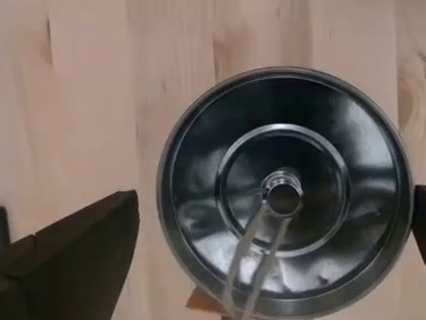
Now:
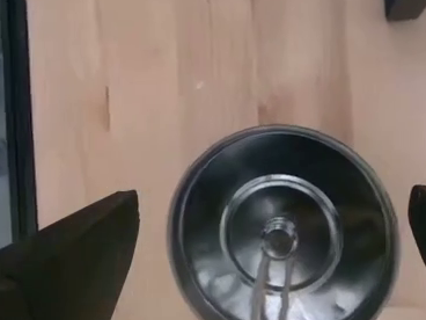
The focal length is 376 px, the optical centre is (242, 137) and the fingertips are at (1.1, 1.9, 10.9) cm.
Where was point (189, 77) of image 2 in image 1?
[138, 6]
